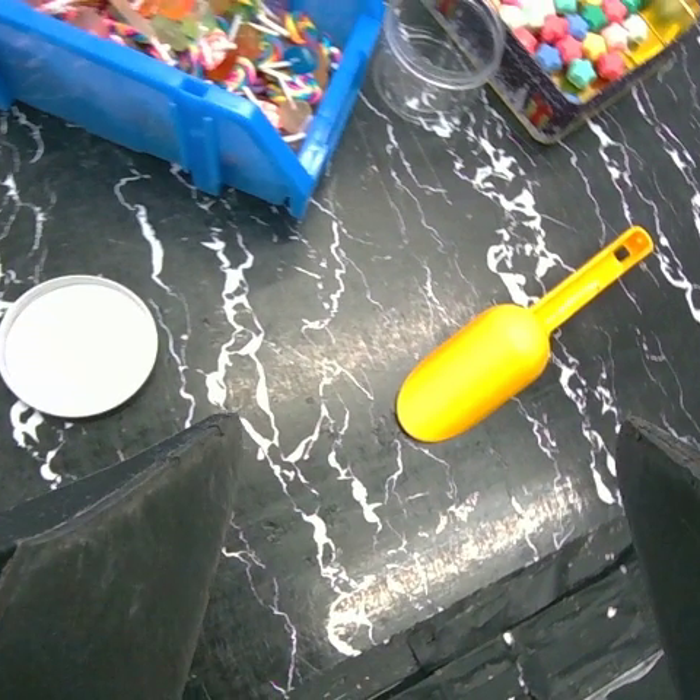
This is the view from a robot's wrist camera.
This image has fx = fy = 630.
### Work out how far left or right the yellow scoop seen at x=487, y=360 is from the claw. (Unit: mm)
right by 35 mm

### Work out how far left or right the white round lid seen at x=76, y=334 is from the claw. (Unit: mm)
left by 213 mm

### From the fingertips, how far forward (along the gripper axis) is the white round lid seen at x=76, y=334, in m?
0.167 m

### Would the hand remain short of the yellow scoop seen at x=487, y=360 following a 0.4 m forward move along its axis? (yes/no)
no

